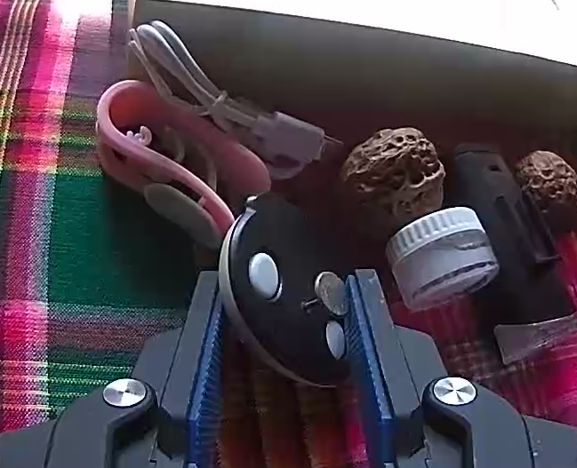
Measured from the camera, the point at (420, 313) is 0.151 metres away.
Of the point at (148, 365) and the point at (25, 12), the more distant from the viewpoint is the point at (25, 12).
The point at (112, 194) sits 0.140 metres from the camera.
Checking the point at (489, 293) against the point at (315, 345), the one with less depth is the point at (315, 345).
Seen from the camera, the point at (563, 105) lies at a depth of 0.199 metres.
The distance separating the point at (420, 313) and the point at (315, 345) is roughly 0.047 metres.
